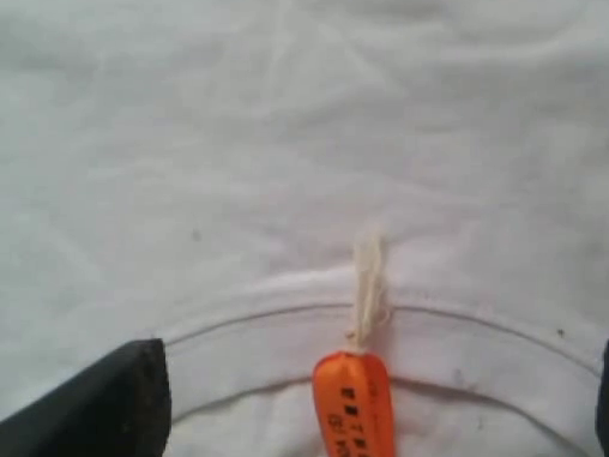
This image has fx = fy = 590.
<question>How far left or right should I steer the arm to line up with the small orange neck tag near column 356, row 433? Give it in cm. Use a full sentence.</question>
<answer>The left-right offset of the small orange neck tag near column 356, row 433 with respect to the end effector is 0.7 centimeters to the left.</answer>
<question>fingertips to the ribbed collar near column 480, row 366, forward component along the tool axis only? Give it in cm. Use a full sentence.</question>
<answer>Along the gripper's pointing direction, the ribbed collar near column 480, row 366 lies ahead of the fingertips by 2.4 centimeters.</answer>
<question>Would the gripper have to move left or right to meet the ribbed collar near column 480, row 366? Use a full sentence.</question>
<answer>For alignment with the ribbed collar near column 480, row 366, the direction of travel is right.</answer>
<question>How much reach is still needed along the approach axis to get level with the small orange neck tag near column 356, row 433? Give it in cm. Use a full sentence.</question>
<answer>In the gripper's forward direction, the gap from the tips to the small orange neck tag near column 356, row 433 measures 0.5 centimeters.</answer>
